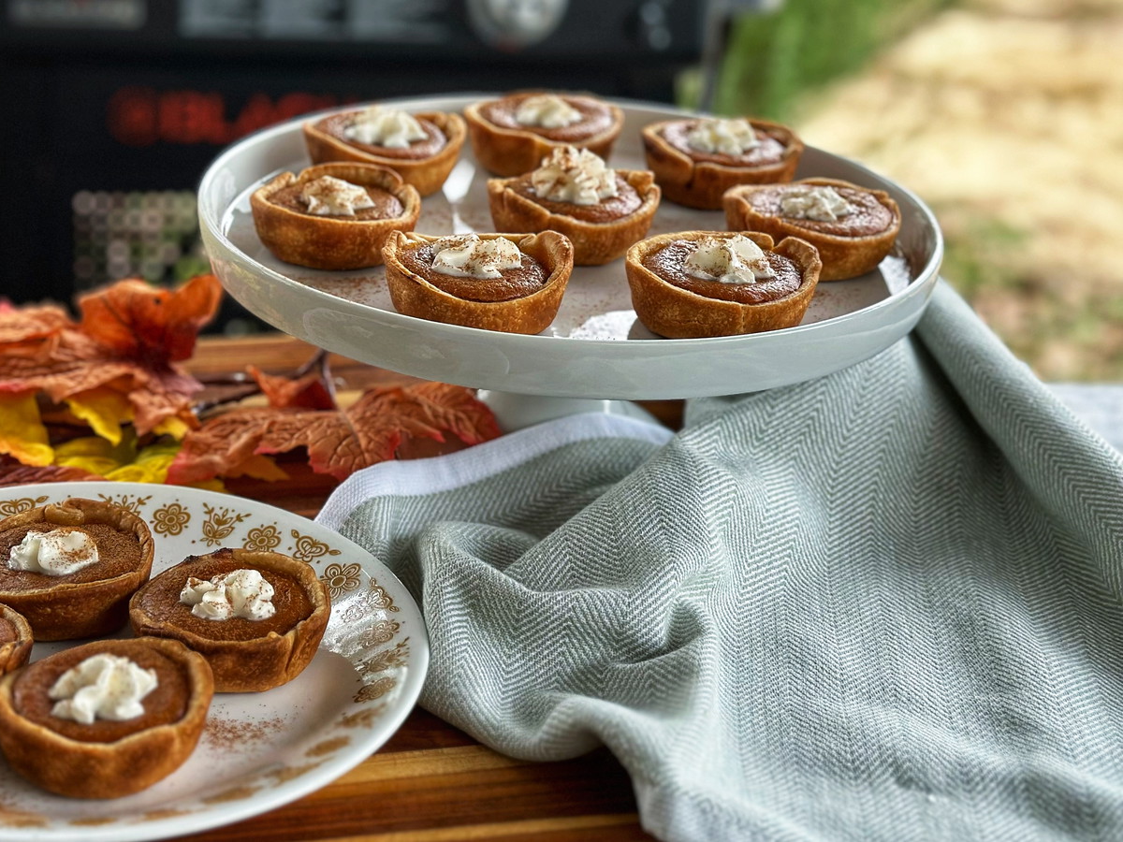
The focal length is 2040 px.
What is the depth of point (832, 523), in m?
0.863
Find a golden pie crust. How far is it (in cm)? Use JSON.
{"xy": [114, 755], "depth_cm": 67.3}
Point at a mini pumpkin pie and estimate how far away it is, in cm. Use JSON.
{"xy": [102, 717], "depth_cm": 69.1}
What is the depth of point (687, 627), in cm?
77.5
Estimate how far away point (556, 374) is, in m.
0.808
